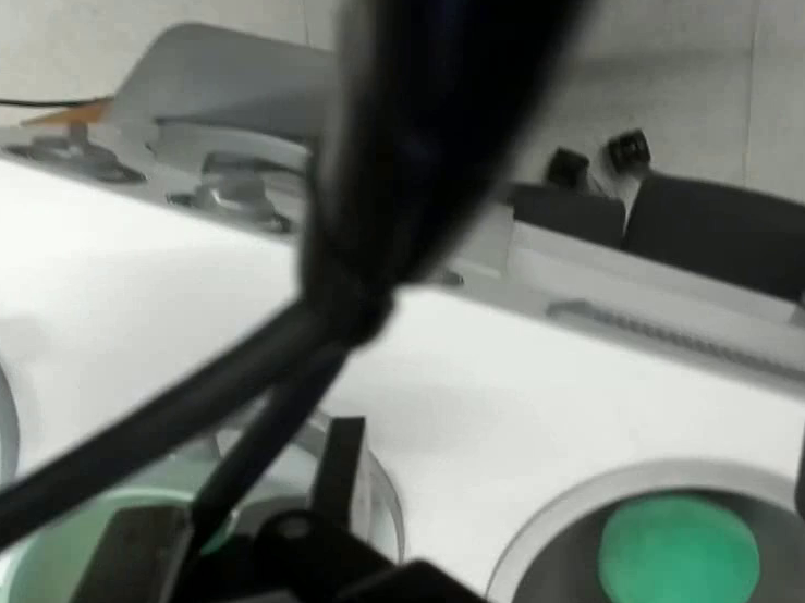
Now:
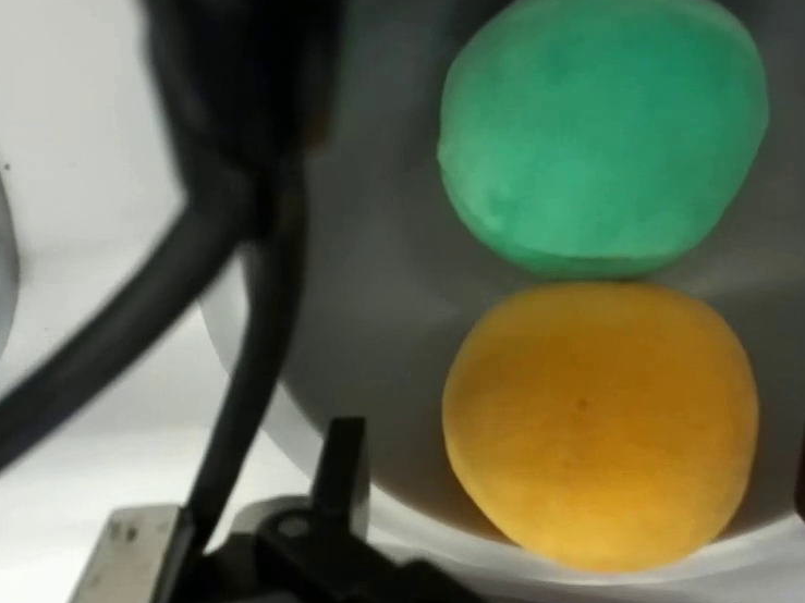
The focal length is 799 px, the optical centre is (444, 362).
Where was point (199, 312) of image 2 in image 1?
out of view
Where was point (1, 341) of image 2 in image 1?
out of view
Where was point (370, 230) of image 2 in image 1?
out of view
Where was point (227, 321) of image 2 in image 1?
out of view
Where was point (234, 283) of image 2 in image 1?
out of view
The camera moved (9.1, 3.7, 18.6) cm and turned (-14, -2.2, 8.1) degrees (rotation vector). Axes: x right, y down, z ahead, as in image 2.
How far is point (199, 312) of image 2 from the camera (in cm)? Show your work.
In image 1: out of view, so can't triangulate
Estimated depth ≈ 16.4 cm
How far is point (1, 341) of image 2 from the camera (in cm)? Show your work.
In image 1: out of view, so can't triangulate
Estimated depth ≈ 17.2 cm
